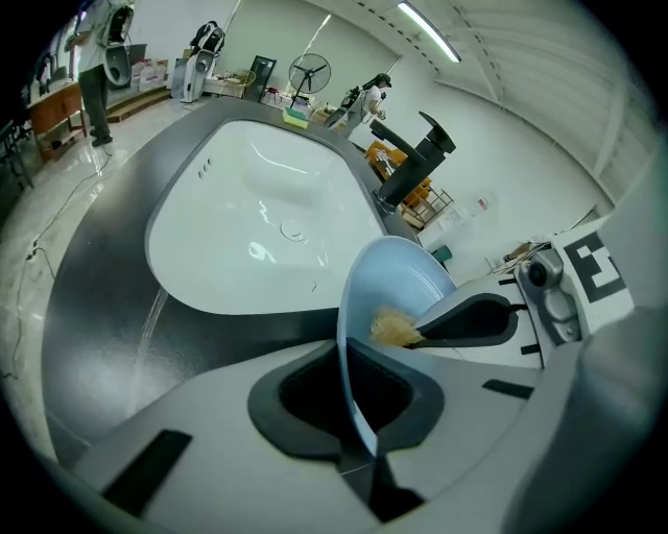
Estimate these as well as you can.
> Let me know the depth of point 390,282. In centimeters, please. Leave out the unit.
18.0
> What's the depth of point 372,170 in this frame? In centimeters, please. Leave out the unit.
41.7
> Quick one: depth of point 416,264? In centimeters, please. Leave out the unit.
19.4
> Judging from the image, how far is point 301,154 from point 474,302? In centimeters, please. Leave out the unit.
44.8
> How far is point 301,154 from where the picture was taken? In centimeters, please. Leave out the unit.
35.2
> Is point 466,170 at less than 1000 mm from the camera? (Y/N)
N
